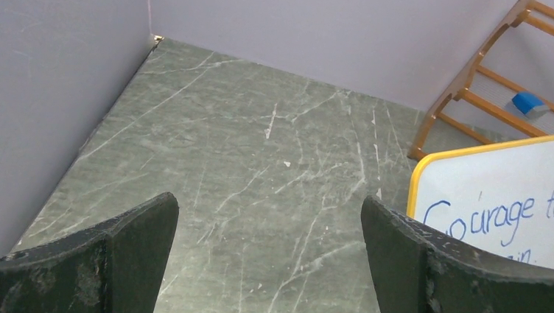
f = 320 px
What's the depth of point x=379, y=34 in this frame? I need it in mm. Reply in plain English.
Point x=379, y=34 appears at a camera distance of 655 mm.

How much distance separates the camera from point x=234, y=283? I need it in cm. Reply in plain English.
Looking through the camera, point x=234, y=283 is about 42.4 cm away.

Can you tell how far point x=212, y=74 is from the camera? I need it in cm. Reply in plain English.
In camera coordinates, point x=212, y=74 has a depth of 68.1 cm.

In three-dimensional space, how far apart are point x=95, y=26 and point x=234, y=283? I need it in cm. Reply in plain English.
Point x=95, y=26 and point x=234, y=283 sit about 44.5 cm from each other.

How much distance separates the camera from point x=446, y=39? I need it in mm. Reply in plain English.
The distance between the lens and point x=446, y=39 is 641 mm.

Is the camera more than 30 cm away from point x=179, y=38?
yep

